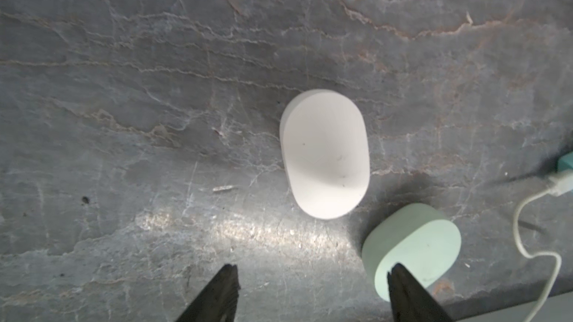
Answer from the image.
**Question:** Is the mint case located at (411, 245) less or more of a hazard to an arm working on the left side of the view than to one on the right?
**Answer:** Less.

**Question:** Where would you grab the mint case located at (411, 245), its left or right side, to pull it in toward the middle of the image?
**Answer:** Left.

